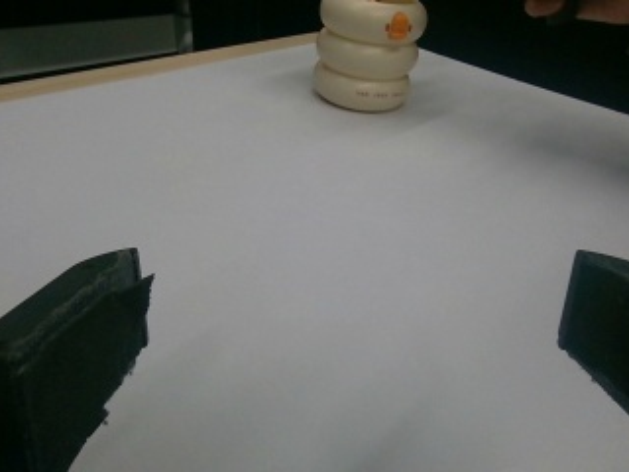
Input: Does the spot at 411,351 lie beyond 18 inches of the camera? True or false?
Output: false
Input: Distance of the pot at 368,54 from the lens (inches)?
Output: 15 inches
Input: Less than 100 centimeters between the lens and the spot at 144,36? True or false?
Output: false
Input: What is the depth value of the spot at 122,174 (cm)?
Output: 30 centimeters
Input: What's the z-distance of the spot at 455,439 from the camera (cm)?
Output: 18 centimeters
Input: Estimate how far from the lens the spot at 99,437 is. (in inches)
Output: 6 inches
